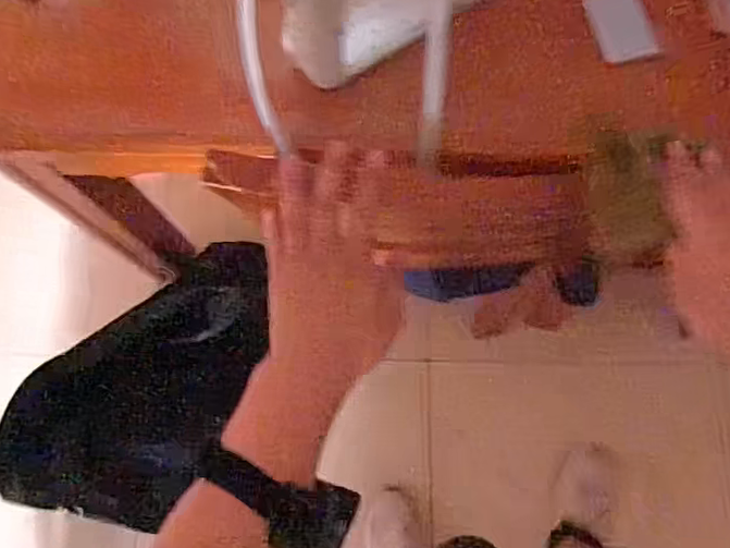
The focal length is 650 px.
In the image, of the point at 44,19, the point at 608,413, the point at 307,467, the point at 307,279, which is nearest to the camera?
the point at 307,467

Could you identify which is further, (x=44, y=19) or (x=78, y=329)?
(x=78, y=329)

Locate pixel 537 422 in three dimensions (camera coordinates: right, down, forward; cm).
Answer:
(33.8, 29.0, 130.2)

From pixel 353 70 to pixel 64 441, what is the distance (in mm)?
873

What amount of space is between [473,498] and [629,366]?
392mm

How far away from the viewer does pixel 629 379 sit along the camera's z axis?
48.86 inches

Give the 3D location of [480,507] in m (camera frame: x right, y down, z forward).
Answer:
(0.226, 0.458, 1.302)

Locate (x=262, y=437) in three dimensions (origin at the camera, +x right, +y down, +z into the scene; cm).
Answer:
(-6.4, 10.2, 40.5)

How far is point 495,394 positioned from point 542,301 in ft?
0.684

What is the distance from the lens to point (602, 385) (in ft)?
4.128

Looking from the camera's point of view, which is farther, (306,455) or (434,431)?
(434,431)

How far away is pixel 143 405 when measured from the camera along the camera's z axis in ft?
4.004

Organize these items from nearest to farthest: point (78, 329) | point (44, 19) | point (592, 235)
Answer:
point (44, 19)
point (592, 235)
point (78, 329)

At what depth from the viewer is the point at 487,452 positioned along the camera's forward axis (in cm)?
131.5

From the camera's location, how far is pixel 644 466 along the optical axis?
3.992 ft

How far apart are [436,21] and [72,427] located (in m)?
0.946

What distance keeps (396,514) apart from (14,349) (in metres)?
0.941

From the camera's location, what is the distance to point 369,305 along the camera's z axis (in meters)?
0.449

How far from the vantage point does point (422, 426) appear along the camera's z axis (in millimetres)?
1326

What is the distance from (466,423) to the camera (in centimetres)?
132.3

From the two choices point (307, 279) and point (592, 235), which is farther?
point (592, 235)

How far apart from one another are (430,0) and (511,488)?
3.206 feet

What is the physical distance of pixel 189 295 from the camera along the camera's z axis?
1.260 metres
